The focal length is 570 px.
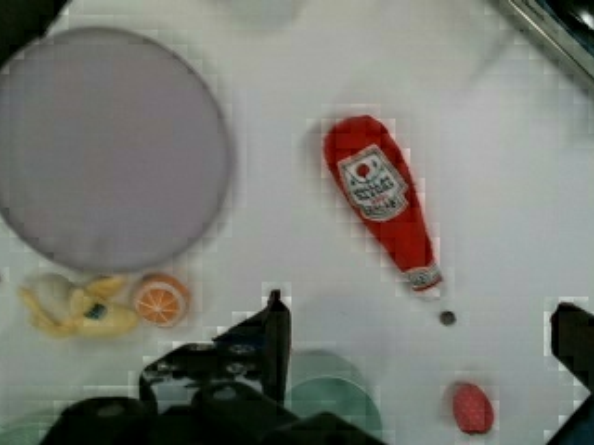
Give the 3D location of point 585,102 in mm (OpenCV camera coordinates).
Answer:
(291, -121, 573)

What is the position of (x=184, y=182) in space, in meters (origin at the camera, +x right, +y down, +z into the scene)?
(-0.110, -0.039, 0.563)

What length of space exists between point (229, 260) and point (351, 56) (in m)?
0.24

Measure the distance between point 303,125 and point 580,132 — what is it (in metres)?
0.28

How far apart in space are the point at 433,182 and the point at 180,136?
0.26 meters

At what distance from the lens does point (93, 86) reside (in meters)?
0.56

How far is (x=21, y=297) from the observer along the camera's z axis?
1.874ft

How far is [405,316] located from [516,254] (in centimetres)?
12.7

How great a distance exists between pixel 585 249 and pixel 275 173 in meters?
0.32

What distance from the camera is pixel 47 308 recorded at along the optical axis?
56.6 centimetres

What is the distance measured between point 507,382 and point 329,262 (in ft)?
0.69

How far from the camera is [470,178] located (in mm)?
580

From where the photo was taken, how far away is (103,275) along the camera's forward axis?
0.56 m

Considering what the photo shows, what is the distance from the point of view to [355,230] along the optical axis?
1.881 ft

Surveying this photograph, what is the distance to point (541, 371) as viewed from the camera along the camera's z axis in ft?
1.83

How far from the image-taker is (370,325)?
570 millimetres

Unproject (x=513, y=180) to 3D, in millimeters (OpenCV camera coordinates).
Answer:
(219, -42, 576)

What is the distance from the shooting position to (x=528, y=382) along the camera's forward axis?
56.0cm
